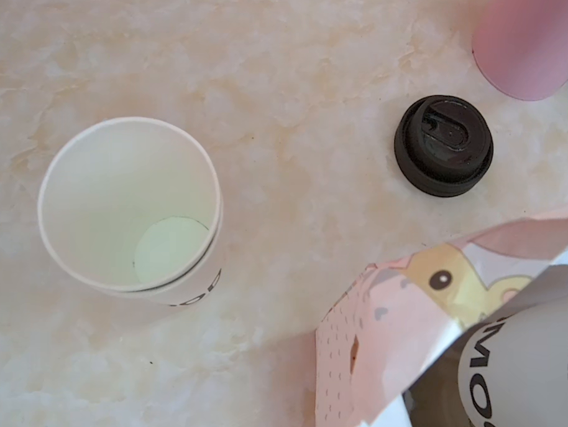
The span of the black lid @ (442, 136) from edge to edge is 8.6 centimeters.
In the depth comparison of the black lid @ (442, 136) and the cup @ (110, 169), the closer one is the cup.
